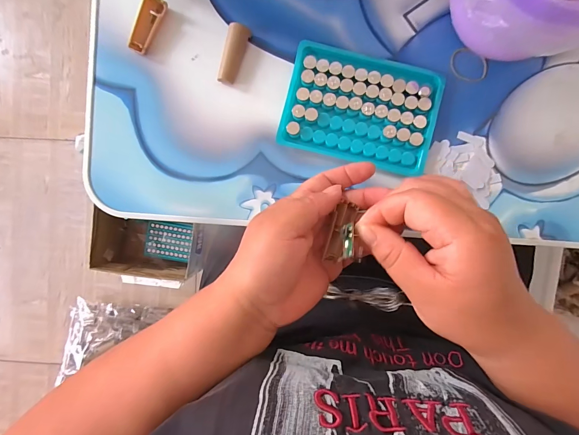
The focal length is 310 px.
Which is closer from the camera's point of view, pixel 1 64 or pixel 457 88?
pixel 457 88

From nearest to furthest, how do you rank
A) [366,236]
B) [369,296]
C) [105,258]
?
[366,236] < [369,296] < [105,258]

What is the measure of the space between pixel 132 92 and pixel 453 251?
0.296 metres

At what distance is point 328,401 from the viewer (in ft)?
0.572

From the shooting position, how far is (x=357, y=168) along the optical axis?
0.247m

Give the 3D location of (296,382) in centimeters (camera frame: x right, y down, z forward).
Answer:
(0.4, 9.9, 18.6)

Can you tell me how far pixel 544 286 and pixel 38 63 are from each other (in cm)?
123.0

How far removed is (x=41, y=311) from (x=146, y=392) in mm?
870

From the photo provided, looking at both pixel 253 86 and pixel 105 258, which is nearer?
pixel 253 86

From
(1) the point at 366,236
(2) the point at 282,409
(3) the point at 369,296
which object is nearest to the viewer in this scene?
(2) the point at 282,409

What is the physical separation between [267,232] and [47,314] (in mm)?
936

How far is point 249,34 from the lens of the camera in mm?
279

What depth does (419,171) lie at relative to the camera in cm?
27.4

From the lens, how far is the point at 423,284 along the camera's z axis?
0.182 meters

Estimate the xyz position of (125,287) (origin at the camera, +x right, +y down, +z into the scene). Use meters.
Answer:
(-0.439, 0.187, 0.831)

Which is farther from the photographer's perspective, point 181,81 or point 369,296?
point 181,81

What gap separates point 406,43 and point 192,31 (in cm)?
19.6

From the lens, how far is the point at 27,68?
33.16 inches

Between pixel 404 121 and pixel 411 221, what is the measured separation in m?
0.127

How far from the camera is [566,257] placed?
0.502 metres

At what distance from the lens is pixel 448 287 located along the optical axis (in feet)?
0.571

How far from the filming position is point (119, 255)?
77.4 cm

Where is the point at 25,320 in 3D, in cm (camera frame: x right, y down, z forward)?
(-70.5, 27.5, 83.1)
